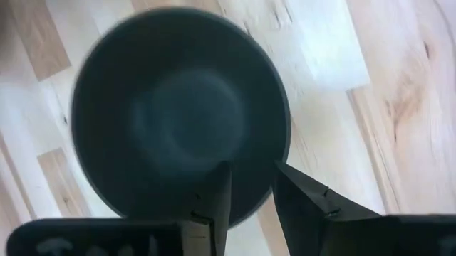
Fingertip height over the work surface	107 mm
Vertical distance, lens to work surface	213 mm
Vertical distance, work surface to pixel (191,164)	19 mm
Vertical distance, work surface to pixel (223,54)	33 mm
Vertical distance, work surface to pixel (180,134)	18 mm
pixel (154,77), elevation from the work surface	35 mm
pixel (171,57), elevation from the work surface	37 mm
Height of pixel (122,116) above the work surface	47 mm
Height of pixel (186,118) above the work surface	17 mm
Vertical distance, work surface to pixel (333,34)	0 mm
